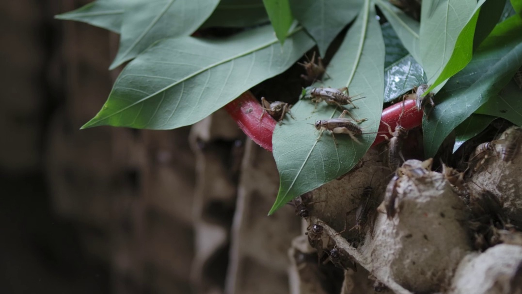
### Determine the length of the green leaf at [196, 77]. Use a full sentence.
The longest measurement of the green leaf at [196, 77] is around 3.9 inches.

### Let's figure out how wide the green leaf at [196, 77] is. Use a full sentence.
The width across the green leaf at [196, 77] works out to 1.3 inches.

